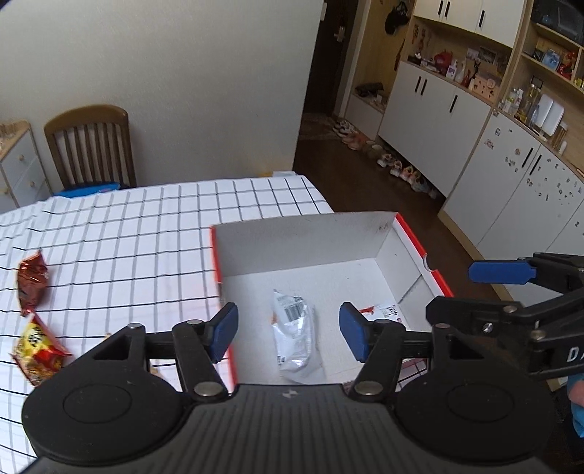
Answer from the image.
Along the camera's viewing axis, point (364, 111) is 97.7 in out.
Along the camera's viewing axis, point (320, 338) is 13.9 in out.
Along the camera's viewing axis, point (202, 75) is 35.8 in out.
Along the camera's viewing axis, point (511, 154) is 46.4 in out.
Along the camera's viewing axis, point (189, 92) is 37.1 in out.
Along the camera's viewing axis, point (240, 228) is 13.3 in out.
